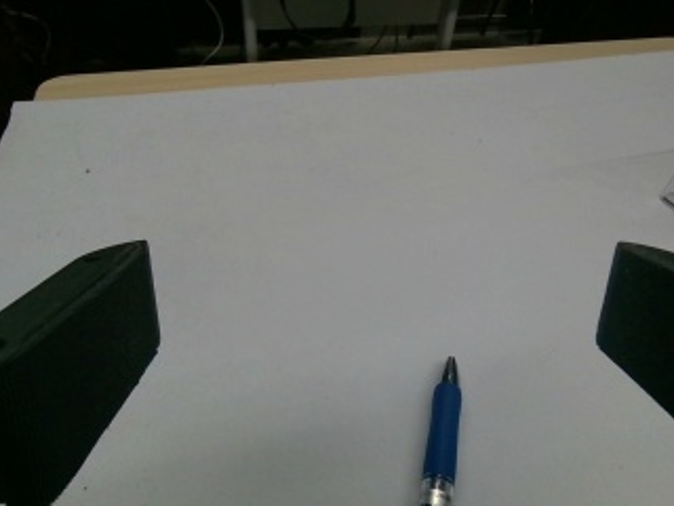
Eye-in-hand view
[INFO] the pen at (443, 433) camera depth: 17.2 centimeters.
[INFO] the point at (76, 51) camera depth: 148.9 centimeters.
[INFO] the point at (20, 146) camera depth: 31.4 centimeters.
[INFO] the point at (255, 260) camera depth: 24.7 centimeters.
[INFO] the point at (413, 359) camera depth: 20.7 centimeters.
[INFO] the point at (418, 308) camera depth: 22.8 centimeters.
